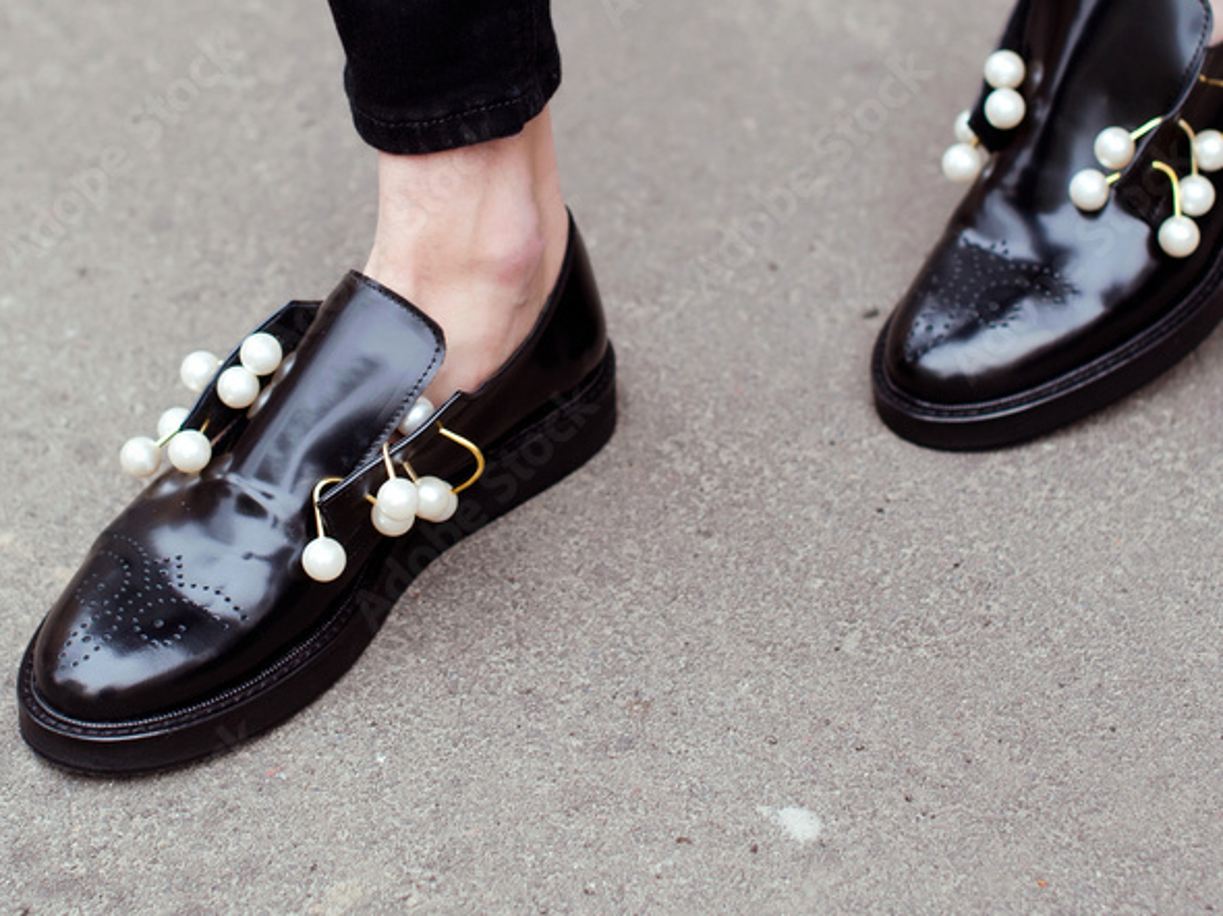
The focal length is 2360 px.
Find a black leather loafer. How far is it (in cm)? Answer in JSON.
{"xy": [299, 521], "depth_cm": 75.1}
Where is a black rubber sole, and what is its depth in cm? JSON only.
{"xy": [343, 620], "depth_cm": 76.4}
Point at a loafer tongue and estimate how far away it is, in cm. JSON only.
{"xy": [1099, 61], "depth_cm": 83.9}
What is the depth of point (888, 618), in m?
0.779
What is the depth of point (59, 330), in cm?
91.2
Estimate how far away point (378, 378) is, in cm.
75.4
